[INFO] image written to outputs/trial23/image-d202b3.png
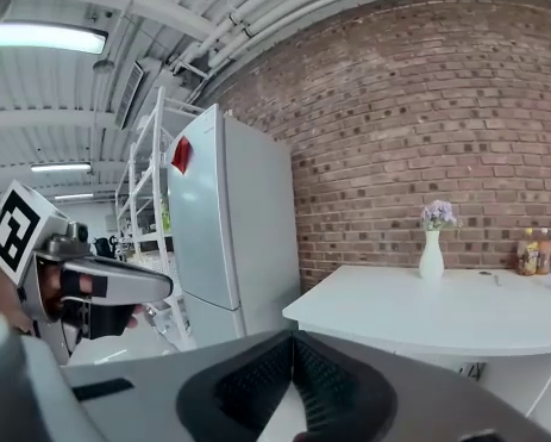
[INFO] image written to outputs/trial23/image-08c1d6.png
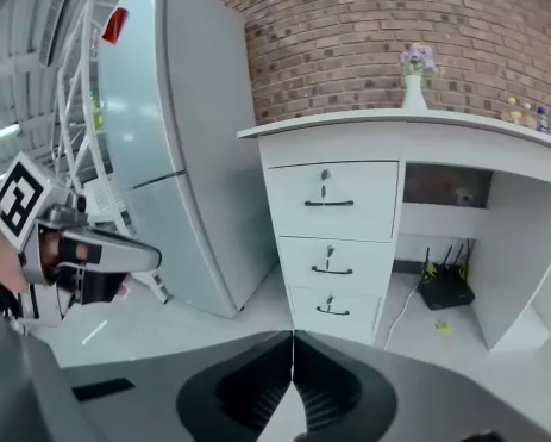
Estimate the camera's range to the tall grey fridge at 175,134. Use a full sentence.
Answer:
The estimated depth of the tall grey fridge at 175,134 from the camera is 51.7 cm.
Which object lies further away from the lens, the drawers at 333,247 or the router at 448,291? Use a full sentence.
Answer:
Between the drawers at 333,247 and the router at 448,291, the greater distance from the camera belongs to the router.
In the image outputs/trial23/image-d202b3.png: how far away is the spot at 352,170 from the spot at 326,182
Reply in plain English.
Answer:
Straight-line distance, the spot at 326,182 to the spot at 352,170: 16.8 cm.
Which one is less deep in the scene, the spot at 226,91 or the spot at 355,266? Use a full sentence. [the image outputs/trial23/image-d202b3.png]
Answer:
The spot at 226,91 and the spot at 355,266 differ in depth, and the closer of them is the spot at 355,266.
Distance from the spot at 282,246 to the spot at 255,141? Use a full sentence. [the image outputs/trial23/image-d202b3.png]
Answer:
A string stretched from the spot at 255,141 to the spot at 282,246 would measure 56.2 cm.
